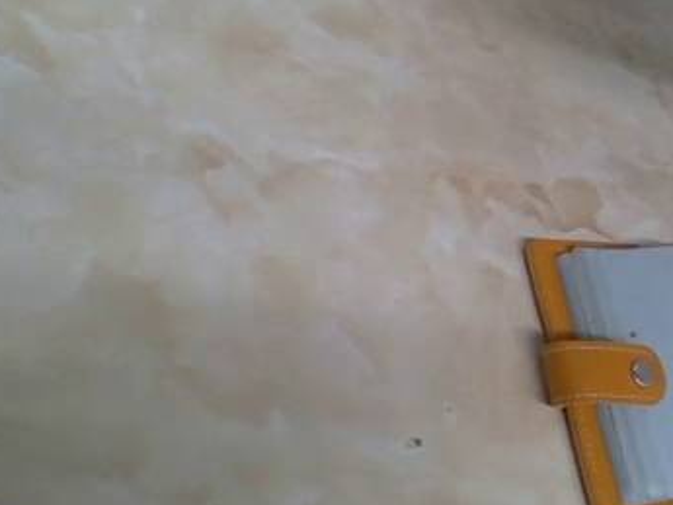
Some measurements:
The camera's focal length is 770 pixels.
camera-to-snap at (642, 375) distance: 25.1 cm
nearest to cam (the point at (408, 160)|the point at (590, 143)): The point at (408, 160)
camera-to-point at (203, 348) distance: 22.1 cm
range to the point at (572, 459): 25.4 cm
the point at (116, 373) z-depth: 20.8 cm
